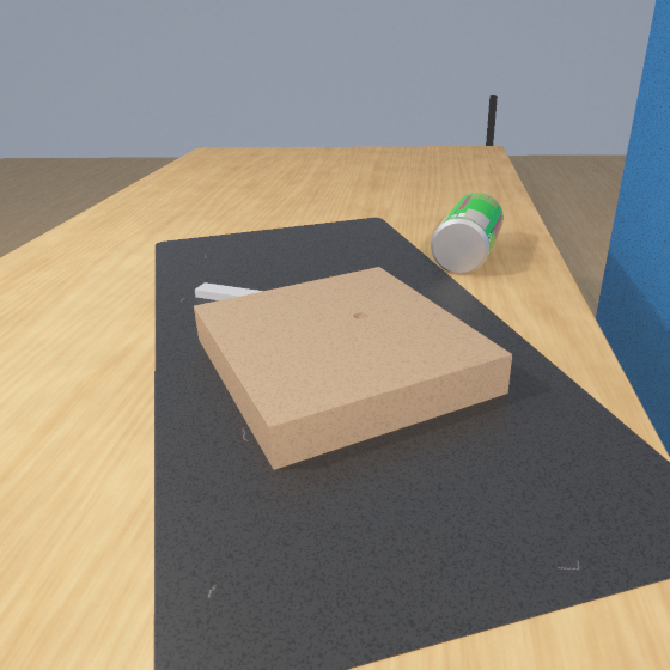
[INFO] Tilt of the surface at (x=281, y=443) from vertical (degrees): 0 deg
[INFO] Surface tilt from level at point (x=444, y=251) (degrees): 90 deg
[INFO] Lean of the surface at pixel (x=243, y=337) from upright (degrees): 90 deg
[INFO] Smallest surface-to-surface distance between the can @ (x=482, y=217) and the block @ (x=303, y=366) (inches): 3.6 in
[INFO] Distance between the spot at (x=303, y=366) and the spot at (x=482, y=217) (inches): 13.3 in
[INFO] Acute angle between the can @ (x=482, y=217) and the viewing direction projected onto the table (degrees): 23 deg
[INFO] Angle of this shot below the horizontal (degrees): 28 deg
